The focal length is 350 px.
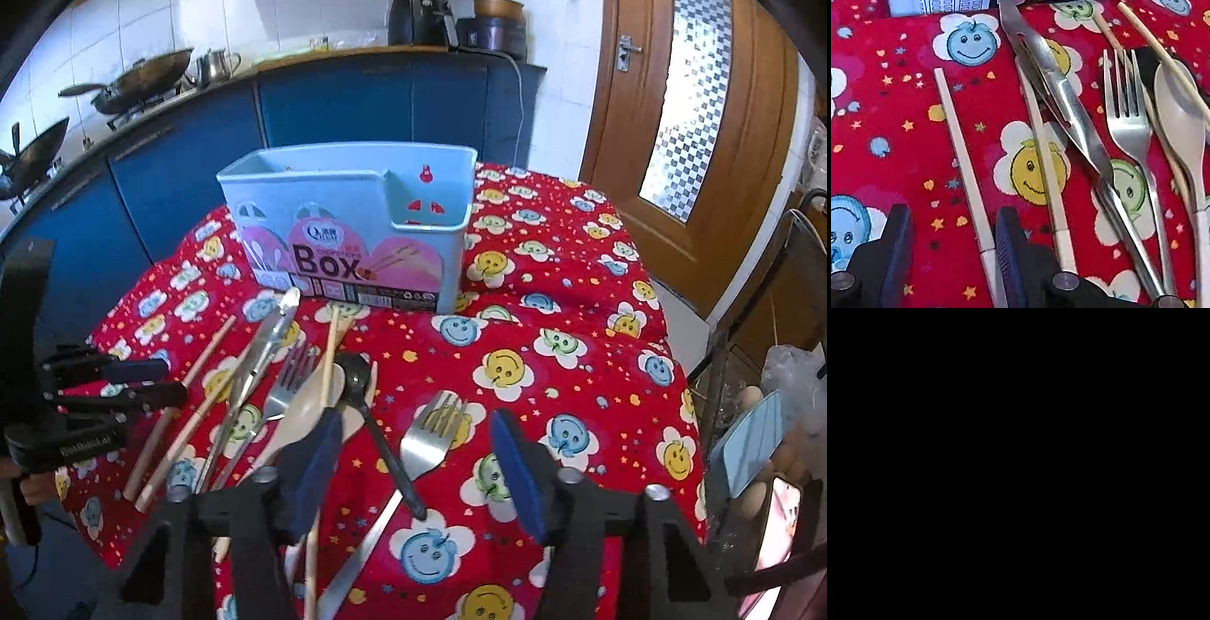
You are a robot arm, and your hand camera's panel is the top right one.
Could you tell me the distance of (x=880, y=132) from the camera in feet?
0.46

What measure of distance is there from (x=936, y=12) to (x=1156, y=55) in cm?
12.7

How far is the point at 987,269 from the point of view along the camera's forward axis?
0.12 meters

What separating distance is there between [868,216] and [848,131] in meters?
0.04

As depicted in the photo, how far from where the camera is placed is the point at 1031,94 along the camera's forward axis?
6.36 inches

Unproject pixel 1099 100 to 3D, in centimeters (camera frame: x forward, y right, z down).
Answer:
(17.3, 4.0, -2.6)

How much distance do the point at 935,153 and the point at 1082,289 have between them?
8.8 cm

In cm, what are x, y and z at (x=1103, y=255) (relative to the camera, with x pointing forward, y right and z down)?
(13.9, 3.5, 4.2)

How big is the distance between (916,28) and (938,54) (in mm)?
21

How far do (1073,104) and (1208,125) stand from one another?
0.08 meters

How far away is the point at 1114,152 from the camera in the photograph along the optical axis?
161 millimetres

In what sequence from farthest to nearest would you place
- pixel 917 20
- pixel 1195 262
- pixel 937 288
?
pixel 917 20, pixel 1195 262, pixel 937 288

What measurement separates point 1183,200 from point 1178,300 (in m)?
0.09

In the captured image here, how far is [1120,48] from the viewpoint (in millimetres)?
186

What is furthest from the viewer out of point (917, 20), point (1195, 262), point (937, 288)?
point (917, 20)

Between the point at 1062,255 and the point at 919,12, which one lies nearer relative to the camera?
the point at 1062,255

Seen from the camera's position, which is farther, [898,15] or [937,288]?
[898,15]

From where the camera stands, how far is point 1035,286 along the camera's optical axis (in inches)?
3.20

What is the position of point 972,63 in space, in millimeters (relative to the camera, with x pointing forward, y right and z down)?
(165, -23, -44)

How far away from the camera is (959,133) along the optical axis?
14.6 cm

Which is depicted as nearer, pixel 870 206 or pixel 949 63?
pixel 870 206

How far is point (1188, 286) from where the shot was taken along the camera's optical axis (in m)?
0.14

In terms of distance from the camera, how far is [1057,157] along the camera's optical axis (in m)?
0.15
